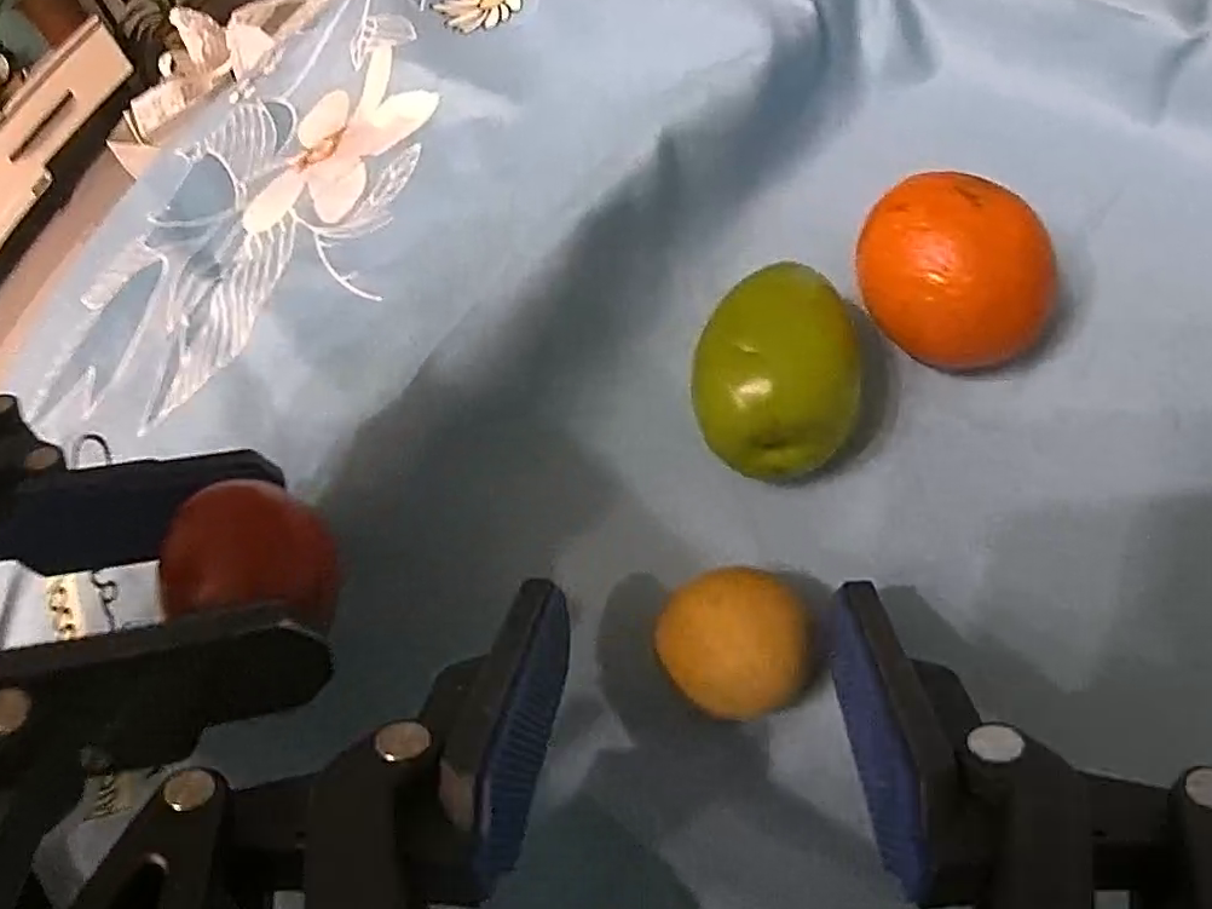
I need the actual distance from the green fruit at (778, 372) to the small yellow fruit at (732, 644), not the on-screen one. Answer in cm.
about 4.7 cm
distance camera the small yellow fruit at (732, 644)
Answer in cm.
about 11.5 cm
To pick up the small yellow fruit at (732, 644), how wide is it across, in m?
about 0.026 m
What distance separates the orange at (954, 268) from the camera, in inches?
about 5.2 in
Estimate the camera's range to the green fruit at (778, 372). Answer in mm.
about 129 mm
